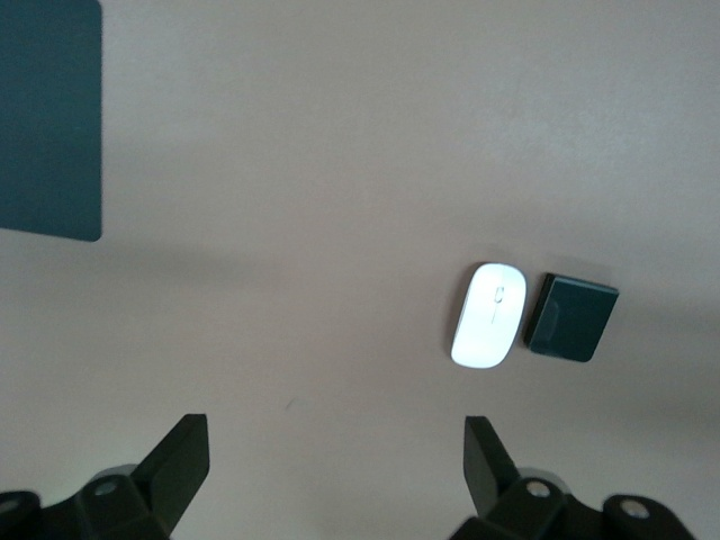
| width of the mouse in scene | 0.060 meters |
| the mouse depth from viewpoint | 0.422 meters |
| the phone camera distance | 0.437 meters |
